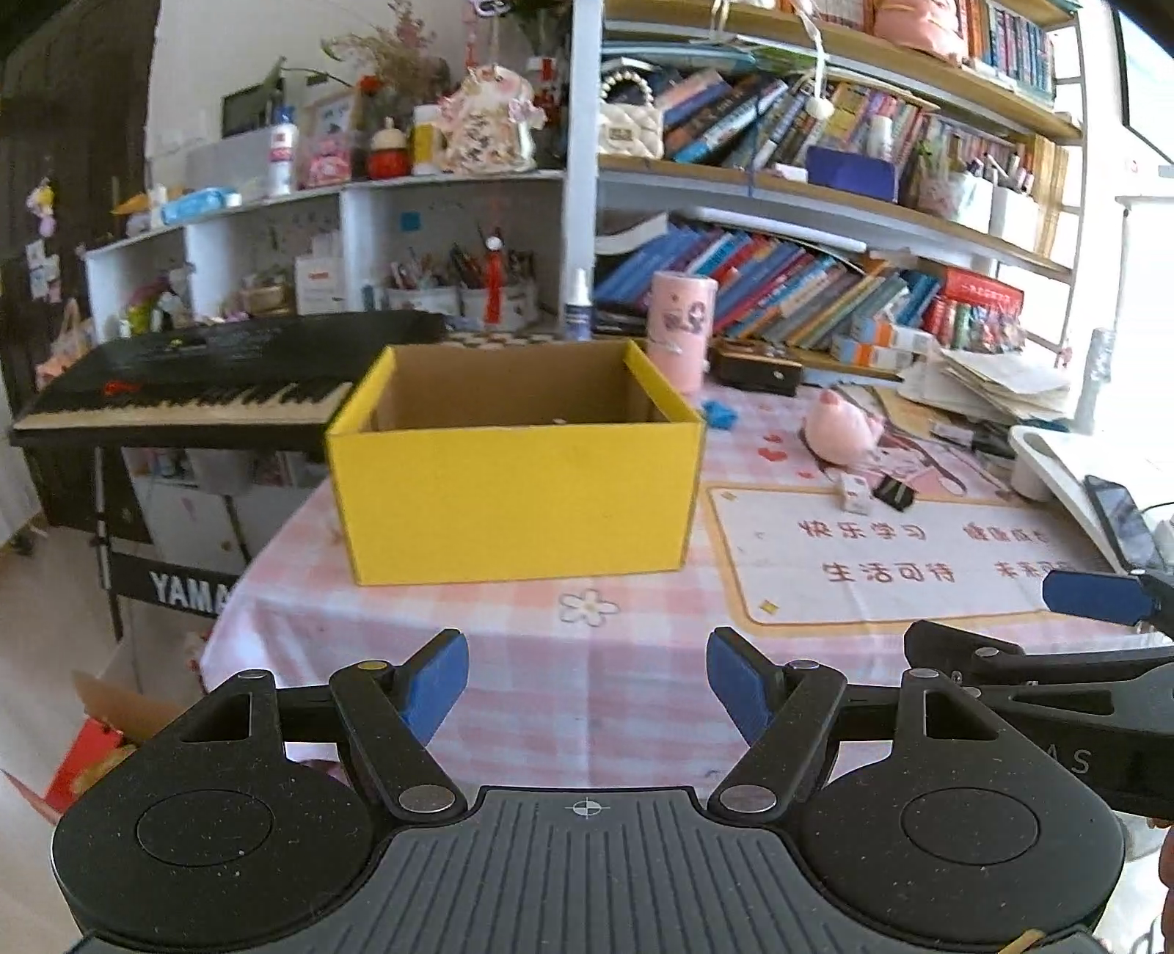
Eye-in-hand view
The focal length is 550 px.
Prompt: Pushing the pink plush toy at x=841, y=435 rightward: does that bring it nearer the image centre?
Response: no

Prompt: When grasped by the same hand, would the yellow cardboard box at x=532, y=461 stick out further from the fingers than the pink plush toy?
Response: yes

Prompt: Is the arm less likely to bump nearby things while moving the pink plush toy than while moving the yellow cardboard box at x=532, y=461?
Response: yes

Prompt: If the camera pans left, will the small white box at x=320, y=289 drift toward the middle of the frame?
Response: yes

